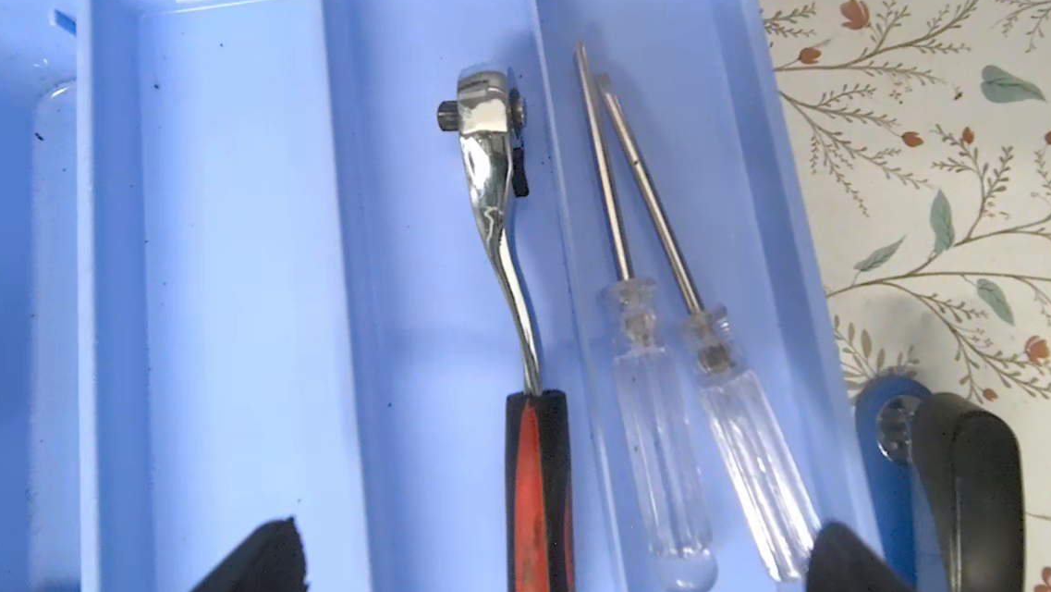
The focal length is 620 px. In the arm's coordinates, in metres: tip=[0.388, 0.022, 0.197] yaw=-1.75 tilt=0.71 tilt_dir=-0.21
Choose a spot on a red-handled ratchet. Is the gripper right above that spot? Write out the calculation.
Red-handled ratchet: at (534, 479)
Spot straight below the gripper: (543, 493)
Offset right in the picture ≈ -0.003 m
Offset up in the picture ≈ 0.003 m
Picture right, in the arm's axes = (cos(yaw), sin(yaw)) = (cos(-1.75), sin(-1.75)) = (-0.178, -0.984)
Picture up, in the arm's axes = (-sin(yaw), cos(yaw)) = (0.984, -0.178)
Move = offset right × picture right + offset up × picture up = -0.003 × (-0.178, -0.984) + 0.003 × (0.984, -0.178) = (0.003, 0.002) m
New position = tip + move = (0.388, 0.022) + (0.003, 0.002) = (0.391, 0.024) m
Length of the move = √(0.003² + 0.002²) = 0.004 m
Lined up (within 0.02 m)? 0.004 < 0.02, so yes
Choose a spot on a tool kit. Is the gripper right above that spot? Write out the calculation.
Tool kit: at (218, 239)
Spot straight below the gripper: (543, 493)
Offset right in the picture ≈ -0.111 m
Offset up in the picture ≈ 0.067 m
Picture right, in the arm's axes = (cos(yaw), sin(yaw)) = (cos(-1.75), sin(-1.75)) = (-0.178, -0.984)
Picture up, in the arm's axes = (-sin(yaw), cos(yaw)) = (0.984, -0.178)
Move = offset right × picture right + offset up × picture up = -0.111 × (-0.178, -0.984) + 0.067 × (0.984, -0.178) = (0.086, 0.097) m
New position = tip + move = (0.388, 0.022) + (0.086, 0.097) = (0.474, 0.119) m
Length of the move = √(0.086² + 0.097²) = 0.130 m
Lined up (within 0.02 m)? 0.130 ≥ 0.02, so no
